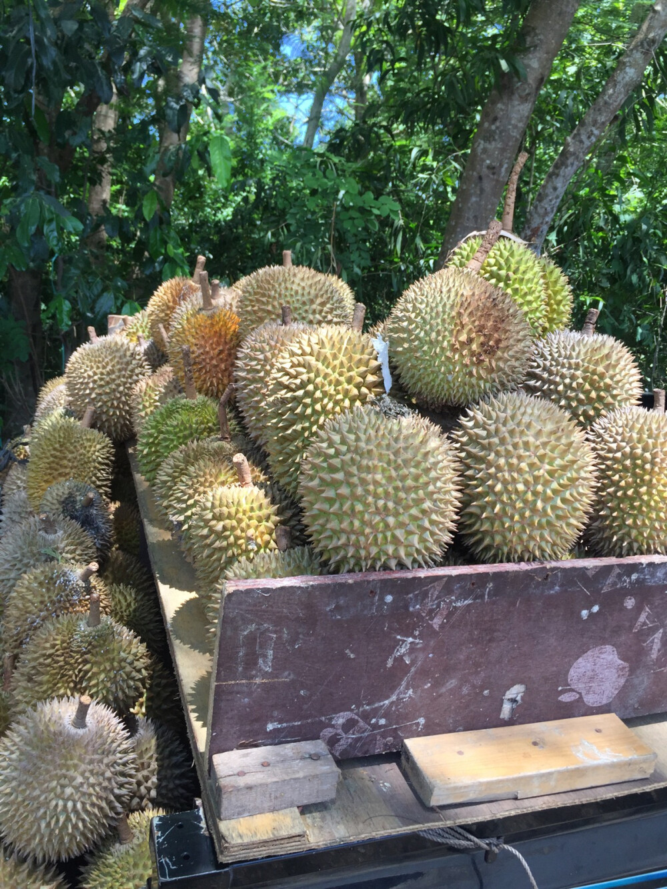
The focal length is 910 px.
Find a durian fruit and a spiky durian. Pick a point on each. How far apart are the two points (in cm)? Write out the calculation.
Durian fruit: pixel (457, 337), depth ≈ 124.9 cm
Spiky durian: pixel (524, 479), depth ≈ 112.4 cm
Gap in the image plane ≈ 20.1 cm
Depth gap = 124.9 − 112.4 = 12.5 cm
Distance = √(gap in the image plane² + depth gap²) = √(20.1² + 12.5²) = 23.7 cm
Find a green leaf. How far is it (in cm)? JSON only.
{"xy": [221, 158], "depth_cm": 287.6}
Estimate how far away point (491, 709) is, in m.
1.135
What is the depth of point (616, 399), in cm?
131.0
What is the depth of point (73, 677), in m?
1.340
